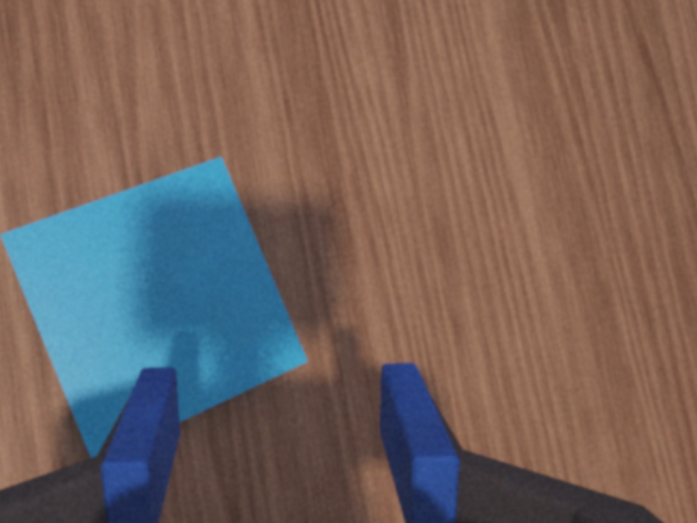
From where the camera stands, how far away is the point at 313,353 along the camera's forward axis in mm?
224

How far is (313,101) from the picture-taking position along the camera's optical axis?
0.773ft

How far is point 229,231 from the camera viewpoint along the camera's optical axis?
0.212 m

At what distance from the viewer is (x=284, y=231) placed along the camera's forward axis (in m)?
0.226

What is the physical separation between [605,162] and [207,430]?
173 mm

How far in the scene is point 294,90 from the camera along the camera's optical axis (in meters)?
0.234

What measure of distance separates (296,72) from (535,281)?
108 mm

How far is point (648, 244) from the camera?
27.7 cm

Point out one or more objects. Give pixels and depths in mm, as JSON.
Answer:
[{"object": "tile", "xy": [154, 297], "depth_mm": 201}]

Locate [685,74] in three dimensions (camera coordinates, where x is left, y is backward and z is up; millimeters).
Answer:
(-131, -296, 73)

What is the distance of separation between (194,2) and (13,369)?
125mm

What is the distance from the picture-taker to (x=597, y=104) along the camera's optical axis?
0.913 feet

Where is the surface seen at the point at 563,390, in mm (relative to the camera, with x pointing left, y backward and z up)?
(-72, -255, -44)

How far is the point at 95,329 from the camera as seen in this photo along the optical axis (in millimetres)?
194

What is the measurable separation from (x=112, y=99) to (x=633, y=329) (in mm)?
195
